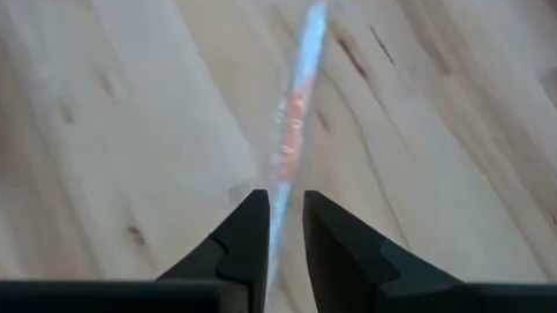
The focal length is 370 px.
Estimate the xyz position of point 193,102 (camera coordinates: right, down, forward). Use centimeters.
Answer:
(-4.8, -3.1, 20.7)

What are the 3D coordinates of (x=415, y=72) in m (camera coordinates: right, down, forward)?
(0.082, -0.051, 0.229)

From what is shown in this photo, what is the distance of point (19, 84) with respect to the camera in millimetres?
195

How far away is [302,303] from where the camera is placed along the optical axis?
0.643 ft

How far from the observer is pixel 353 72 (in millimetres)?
223

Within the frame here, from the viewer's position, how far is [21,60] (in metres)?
0.20

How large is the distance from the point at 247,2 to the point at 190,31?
0.04 m

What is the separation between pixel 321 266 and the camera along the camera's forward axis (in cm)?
8.7

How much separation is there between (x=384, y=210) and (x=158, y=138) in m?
0.13

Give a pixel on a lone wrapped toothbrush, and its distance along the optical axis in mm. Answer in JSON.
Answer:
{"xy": [292, 121], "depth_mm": 212}

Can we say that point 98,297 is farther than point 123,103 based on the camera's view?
No

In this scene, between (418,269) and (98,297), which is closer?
(98,297)

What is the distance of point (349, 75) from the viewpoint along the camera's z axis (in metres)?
0.22

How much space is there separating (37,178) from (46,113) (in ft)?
0.12

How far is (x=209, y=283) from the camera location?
3.6 centimetres

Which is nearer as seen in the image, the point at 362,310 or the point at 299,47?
the point at 362,310

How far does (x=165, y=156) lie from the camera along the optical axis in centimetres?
20.0
